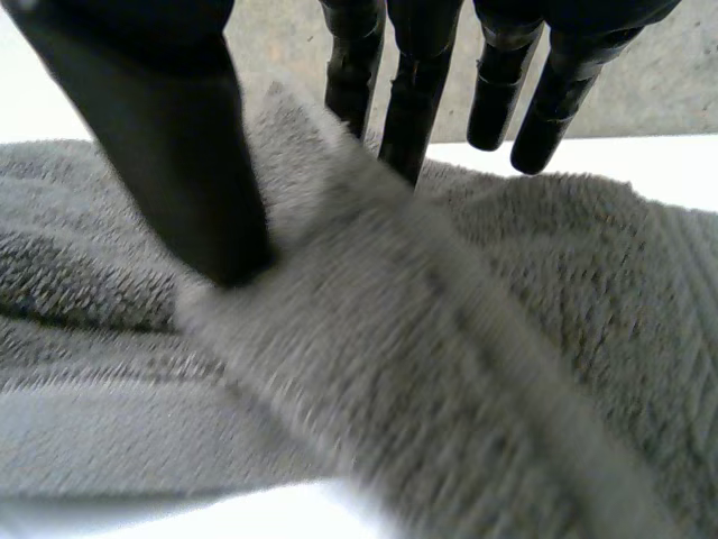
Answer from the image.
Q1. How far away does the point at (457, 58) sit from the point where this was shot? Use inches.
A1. Approximately 20.7 in

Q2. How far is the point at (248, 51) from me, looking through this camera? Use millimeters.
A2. Approximately 678 mm

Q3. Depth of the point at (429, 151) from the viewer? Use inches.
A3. Approximately 21.6 in

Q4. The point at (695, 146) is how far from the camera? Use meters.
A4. Approximately 0.408 m

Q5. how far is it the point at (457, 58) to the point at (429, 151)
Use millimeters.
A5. Approximately 111 mm

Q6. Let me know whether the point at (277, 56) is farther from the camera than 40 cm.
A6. Yep

